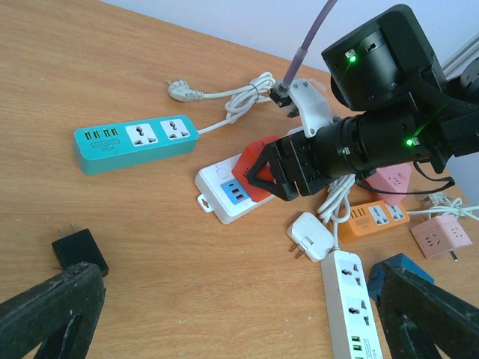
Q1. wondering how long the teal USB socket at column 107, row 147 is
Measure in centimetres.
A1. Looks like 15.9 centimetres.

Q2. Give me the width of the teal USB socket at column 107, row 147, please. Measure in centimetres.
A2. My estimate is 5.6 centimetres.

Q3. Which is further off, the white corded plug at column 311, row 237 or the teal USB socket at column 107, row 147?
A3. I think the white corded plug.

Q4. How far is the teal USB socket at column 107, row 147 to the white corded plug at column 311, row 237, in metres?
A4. The distance is about 0.300 metres.

